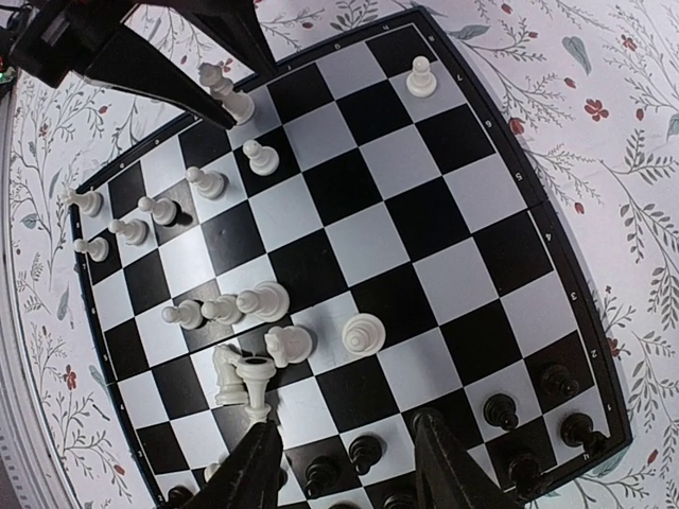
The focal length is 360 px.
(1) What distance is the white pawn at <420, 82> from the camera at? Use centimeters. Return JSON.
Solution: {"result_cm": 16.8}
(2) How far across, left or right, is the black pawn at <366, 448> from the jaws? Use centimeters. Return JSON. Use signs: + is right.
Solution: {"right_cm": 1.1}
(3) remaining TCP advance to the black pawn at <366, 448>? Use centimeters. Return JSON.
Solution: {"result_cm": 3.7}
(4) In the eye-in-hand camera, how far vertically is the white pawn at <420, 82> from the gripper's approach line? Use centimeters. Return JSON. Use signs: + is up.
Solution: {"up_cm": 9.4}
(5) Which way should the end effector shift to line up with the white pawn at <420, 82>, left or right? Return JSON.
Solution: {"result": "right"}
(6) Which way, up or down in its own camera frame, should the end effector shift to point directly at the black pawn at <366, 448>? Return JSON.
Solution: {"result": "down"}
